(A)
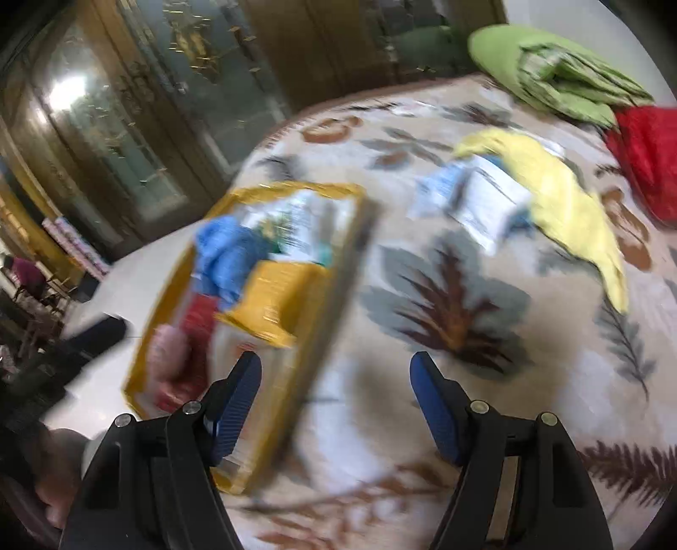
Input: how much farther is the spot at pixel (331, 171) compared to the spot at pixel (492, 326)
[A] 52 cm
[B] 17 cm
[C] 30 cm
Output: B
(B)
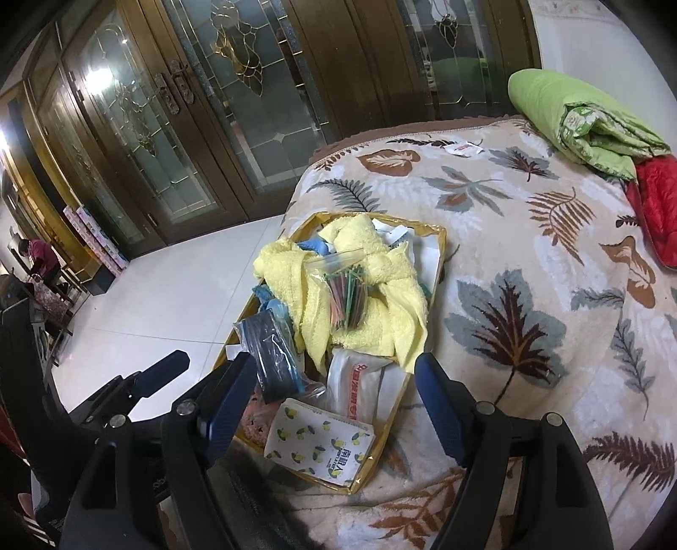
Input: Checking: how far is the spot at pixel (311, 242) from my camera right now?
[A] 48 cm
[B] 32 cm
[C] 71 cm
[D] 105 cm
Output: B
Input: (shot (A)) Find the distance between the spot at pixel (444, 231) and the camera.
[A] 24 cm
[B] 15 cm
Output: A
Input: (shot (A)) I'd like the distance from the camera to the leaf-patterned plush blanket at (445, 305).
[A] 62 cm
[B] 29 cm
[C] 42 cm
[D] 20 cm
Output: D
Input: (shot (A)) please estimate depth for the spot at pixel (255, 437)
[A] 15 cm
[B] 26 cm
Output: A
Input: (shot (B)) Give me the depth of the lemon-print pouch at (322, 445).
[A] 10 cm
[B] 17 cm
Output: B
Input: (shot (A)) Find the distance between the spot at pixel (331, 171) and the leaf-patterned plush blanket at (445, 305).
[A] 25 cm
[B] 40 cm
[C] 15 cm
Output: A
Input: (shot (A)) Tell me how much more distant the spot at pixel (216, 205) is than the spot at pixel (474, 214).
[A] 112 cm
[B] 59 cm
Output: A
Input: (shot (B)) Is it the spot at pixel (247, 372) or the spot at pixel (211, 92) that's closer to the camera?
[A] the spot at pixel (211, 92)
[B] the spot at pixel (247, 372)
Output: B
